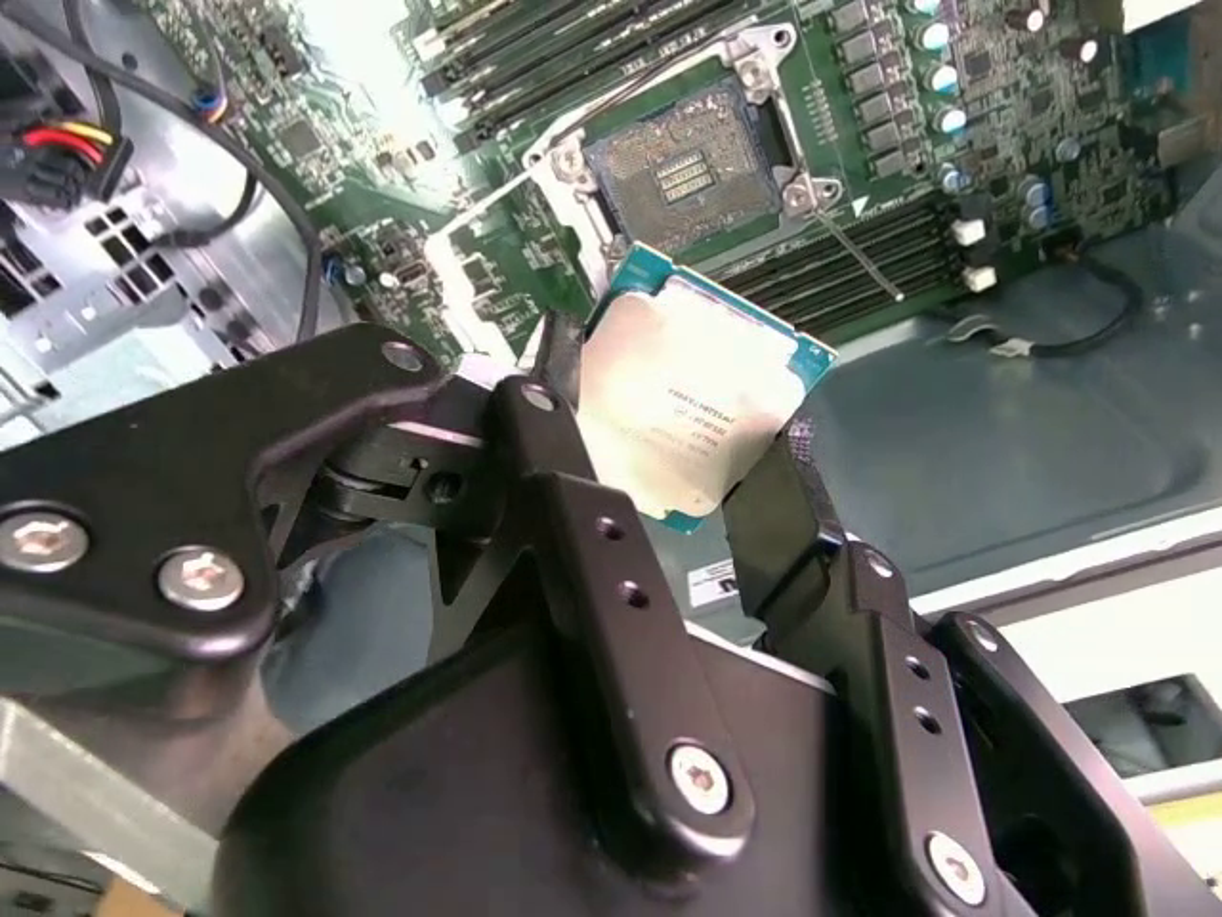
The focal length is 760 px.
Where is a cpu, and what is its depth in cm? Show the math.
Location: (699, 407)
Edges: (583, 343), (766, 446)
Span in pixels = √((766 - 583)² + (446 - 343)²) = 210 px
Real span ≈ 4.2 cm
Distance from the camera = focal length · real span / span in pixels = 760 · 4.2 / 210 = 15.2 cm
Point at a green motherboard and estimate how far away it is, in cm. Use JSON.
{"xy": [993, 115], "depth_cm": 26.2}
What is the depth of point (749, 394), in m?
0.145
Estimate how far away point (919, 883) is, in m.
0.064
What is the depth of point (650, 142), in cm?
26.9
